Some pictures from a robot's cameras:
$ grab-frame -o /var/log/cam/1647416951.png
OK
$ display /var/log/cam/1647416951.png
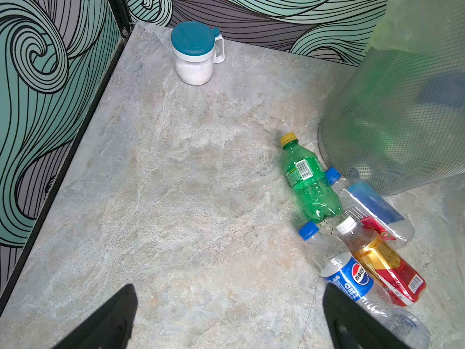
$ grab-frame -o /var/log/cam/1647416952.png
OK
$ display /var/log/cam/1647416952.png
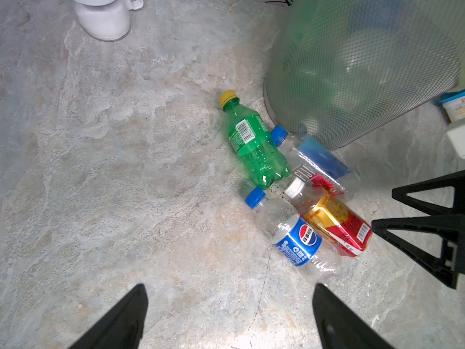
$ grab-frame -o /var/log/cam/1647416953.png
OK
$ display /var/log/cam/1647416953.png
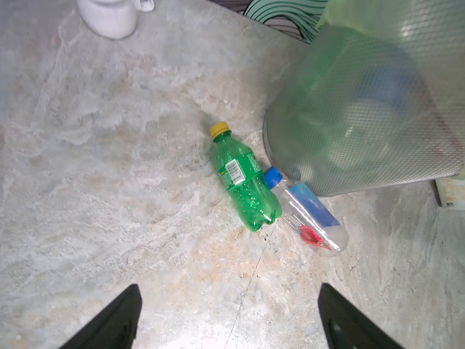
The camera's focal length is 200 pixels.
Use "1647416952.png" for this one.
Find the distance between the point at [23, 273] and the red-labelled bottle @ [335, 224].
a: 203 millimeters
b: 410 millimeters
b: 410 millimeters
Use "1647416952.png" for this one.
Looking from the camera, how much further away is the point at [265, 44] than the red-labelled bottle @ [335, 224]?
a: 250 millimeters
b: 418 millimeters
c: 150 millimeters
c: 150 millimeters
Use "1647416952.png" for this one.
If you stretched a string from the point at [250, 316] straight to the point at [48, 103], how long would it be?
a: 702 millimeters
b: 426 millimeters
b: 426 millimeters
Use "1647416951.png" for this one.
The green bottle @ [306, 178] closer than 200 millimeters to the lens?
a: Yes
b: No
b: No
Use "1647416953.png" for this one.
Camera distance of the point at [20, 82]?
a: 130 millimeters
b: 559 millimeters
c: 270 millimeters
c: 270 millimeters
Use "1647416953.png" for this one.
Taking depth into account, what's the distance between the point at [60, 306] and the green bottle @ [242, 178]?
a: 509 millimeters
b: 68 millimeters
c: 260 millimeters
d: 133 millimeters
c: 260 millimeters
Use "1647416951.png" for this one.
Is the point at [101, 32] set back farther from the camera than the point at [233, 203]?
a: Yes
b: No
a: Yes
